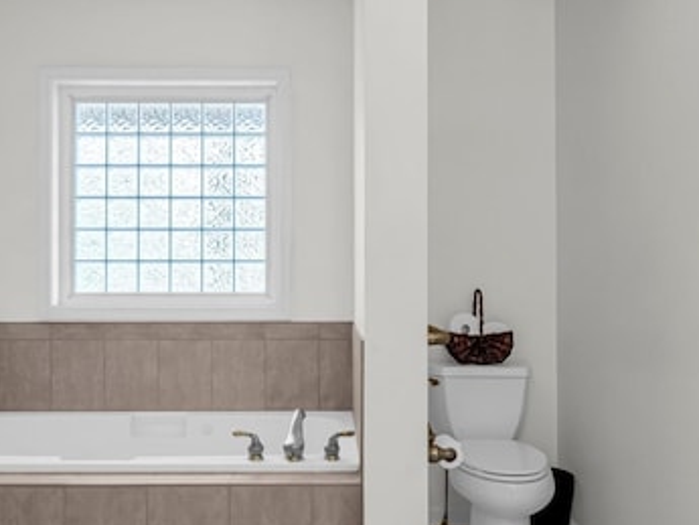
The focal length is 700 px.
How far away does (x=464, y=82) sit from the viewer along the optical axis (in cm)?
322

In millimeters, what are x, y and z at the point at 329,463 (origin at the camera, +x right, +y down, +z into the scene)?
(-65, 637, 2181)

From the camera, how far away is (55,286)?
318cm

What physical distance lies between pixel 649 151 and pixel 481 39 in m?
1.22

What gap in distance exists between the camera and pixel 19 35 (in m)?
3.21

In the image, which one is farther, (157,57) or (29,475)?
(157,57)

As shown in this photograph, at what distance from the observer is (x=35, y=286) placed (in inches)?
124

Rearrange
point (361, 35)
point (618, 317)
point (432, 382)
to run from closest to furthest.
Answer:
1. point (361, 35)
2. point (618, 317)
3. point (432, 382)

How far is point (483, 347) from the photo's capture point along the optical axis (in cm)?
303

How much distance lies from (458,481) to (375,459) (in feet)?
2.48

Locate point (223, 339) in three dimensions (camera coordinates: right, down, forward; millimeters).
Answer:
(-568, 351, 3133)

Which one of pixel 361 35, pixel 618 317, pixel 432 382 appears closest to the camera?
pixel 361 35

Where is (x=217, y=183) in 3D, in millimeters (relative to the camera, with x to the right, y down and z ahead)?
(-622, -368, 3300)

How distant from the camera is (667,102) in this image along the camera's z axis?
2.16 meters

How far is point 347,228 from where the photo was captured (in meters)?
3.18

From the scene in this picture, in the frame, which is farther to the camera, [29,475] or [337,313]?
[337,313]

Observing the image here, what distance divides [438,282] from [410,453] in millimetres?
1420

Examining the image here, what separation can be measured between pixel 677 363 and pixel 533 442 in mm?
1205

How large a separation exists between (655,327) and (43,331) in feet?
8.31

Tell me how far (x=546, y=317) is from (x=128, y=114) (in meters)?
2.16

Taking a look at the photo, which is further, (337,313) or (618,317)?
(337,313)

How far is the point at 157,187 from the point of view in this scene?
331 centimetres

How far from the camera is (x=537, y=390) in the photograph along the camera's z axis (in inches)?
125
